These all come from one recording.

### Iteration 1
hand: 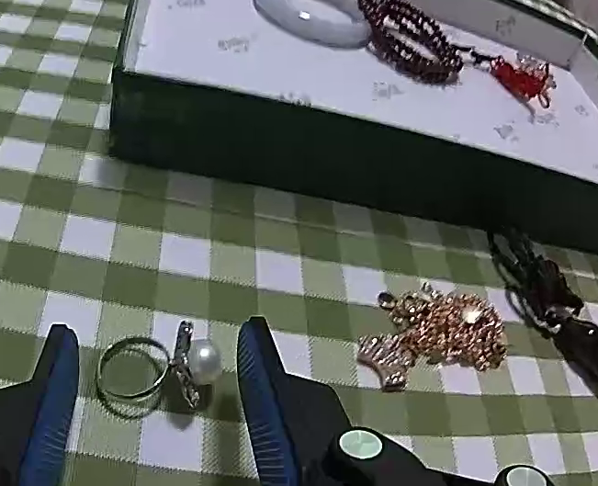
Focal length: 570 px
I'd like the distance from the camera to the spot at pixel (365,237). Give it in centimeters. ~19.5 cm
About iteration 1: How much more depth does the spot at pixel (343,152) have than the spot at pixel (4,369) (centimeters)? ~6.4 cm
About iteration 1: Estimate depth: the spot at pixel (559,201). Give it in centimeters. ~21.1 cm

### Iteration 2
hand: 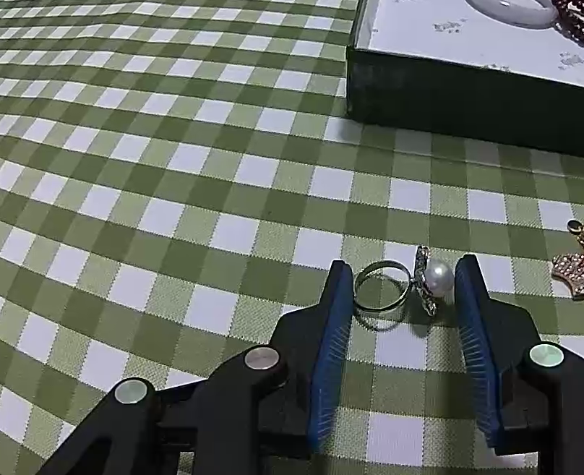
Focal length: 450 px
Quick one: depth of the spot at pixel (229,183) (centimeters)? ~16.3 cm
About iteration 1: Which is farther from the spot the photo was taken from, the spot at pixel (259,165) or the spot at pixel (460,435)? the spot at pixel (259,165)

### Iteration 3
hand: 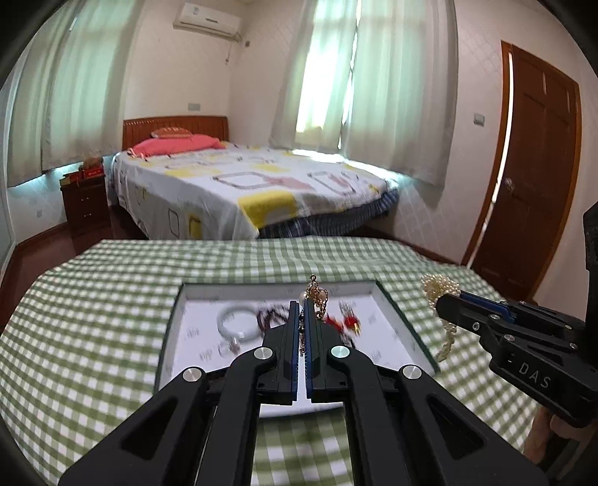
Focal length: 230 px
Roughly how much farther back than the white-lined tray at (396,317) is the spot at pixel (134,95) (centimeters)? ~110.8 cm
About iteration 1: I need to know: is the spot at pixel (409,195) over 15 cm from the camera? yes
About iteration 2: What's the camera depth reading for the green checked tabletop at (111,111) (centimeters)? ~19.1 cm
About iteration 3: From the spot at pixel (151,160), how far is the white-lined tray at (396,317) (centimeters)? ~174.0 cm
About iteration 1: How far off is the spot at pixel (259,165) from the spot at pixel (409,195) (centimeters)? ~5.7 cm
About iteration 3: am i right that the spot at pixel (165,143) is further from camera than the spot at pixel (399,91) yes
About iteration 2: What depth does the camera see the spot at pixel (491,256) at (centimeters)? ~13.9 cm
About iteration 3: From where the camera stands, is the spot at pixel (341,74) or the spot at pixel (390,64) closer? the spot at pixel (390,64)
